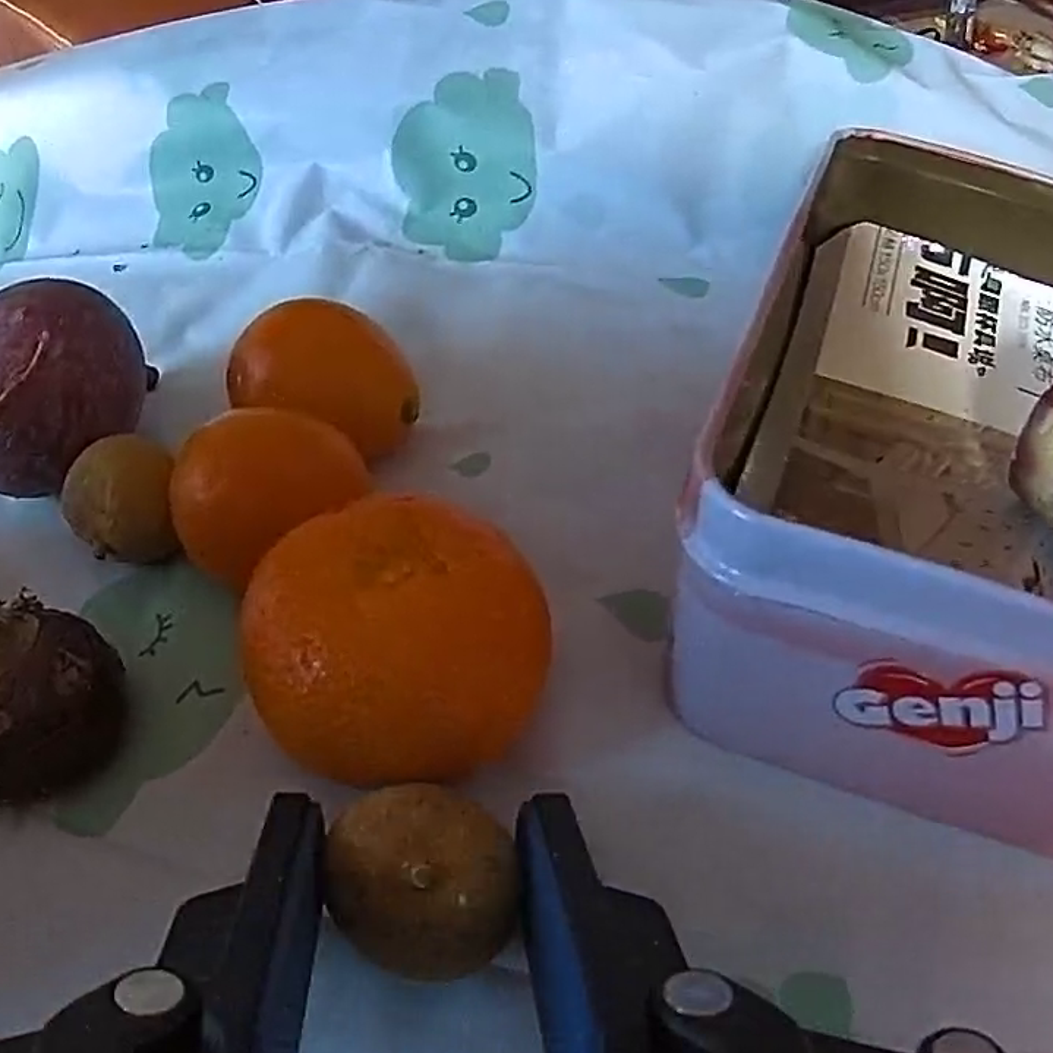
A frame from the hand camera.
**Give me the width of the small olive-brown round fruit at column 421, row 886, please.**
2.3 cm

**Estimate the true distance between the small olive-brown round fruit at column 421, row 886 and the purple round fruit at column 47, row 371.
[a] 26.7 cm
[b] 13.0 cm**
b

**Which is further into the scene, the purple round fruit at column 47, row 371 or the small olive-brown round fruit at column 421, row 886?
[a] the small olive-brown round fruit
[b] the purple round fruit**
b

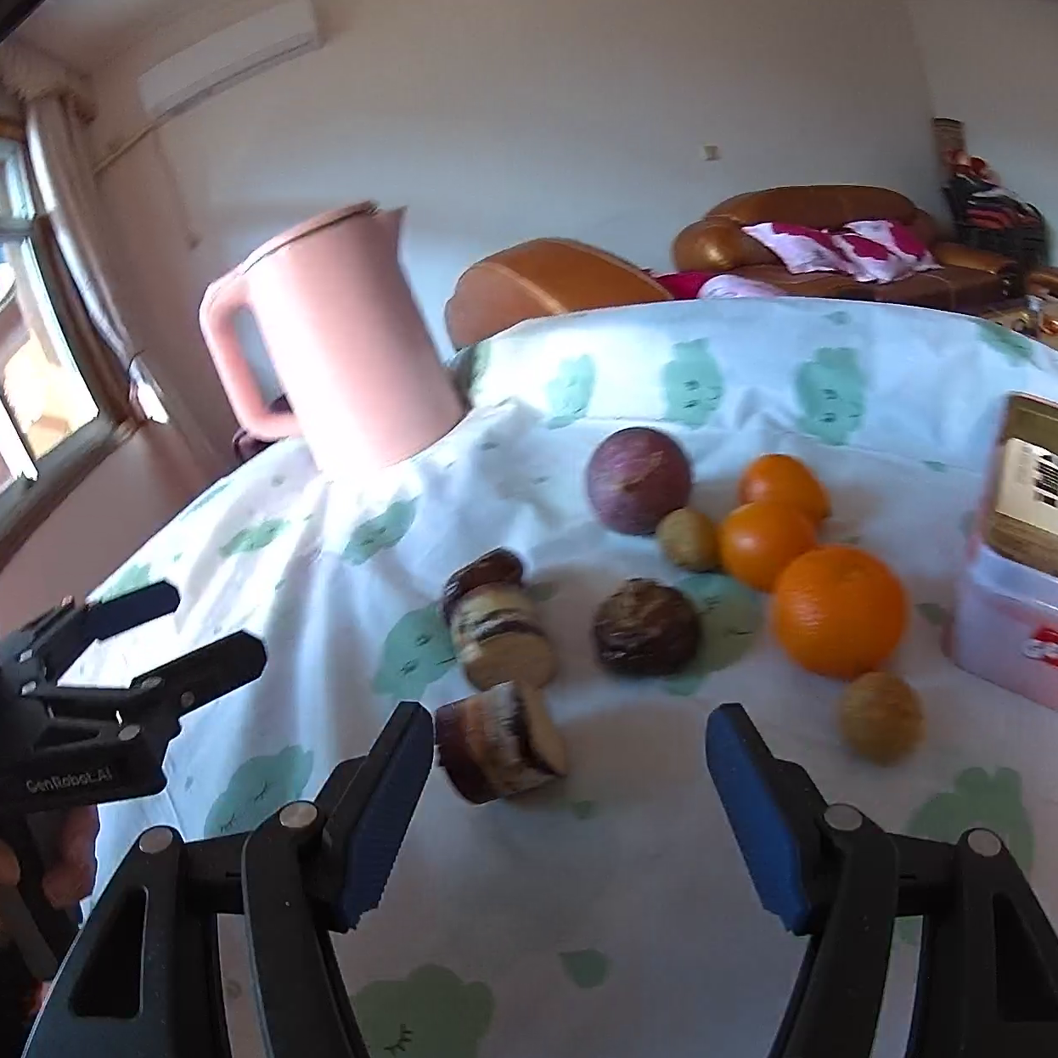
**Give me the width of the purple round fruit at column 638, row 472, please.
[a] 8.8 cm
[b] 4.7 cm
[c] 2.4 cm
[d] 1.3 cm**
b

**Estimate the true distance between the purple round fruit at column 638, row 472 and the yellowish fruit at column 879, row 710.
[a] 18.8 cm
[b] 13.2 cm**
b

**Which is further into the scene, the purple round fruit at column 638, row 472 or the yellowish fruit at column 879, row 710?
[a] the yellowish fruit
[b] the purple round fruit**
b

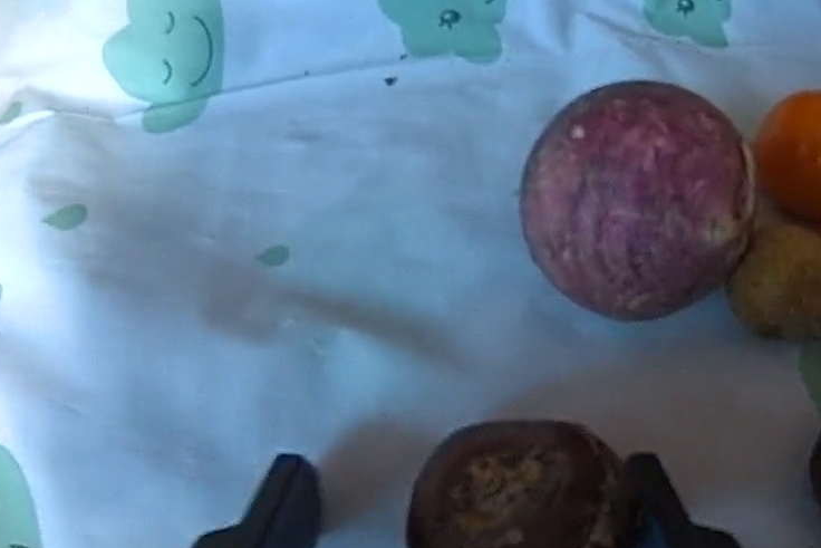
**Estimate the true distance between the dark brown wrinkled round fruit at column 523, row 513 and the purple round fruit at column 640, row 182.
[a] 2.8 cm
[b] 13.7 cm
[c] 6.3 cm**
c

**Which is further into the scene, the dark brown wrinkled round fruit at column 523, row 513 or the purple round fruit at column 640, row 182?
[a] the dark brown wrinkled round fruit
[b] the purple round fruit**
b

